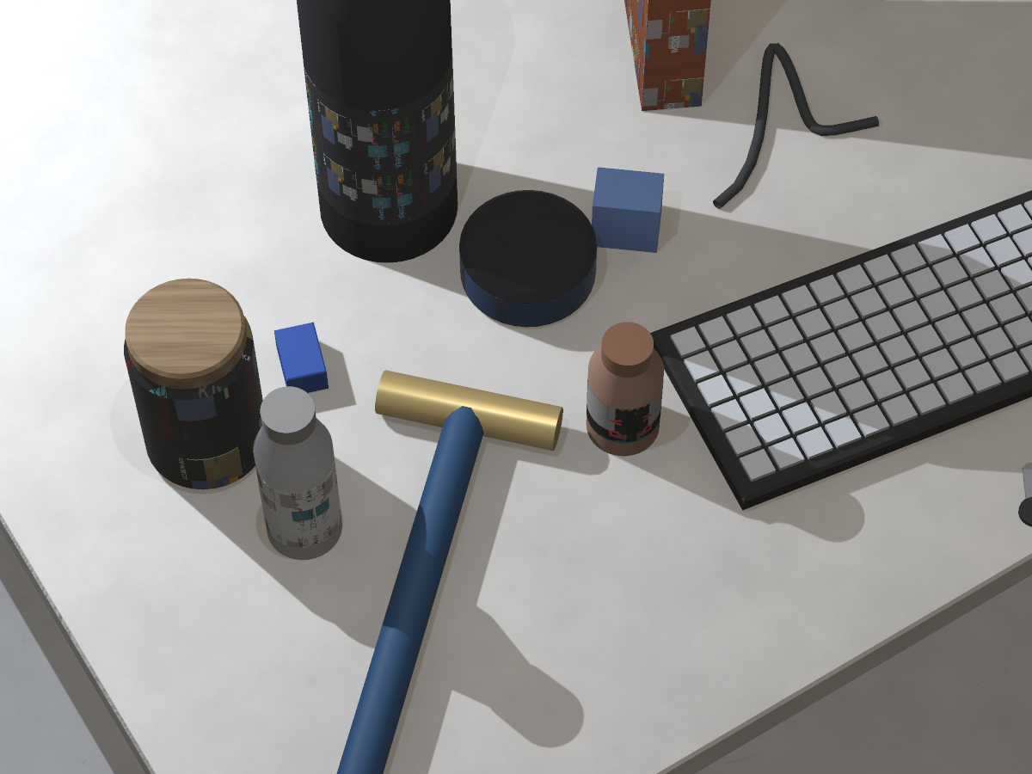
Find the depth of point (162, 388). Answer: About 1.50 m.
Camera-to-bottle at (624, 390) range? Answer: About 1.55 m.
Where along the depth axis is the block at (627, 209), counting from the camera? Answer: About 1.65 m.
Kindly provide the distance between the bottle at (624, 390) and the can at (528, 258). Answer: About 0.13 m.
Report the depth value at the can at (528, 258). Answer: About 1.64 m.
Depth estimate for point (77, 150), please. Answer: About 1.72 m.
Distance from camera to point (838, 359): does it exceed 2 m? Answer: Nope.
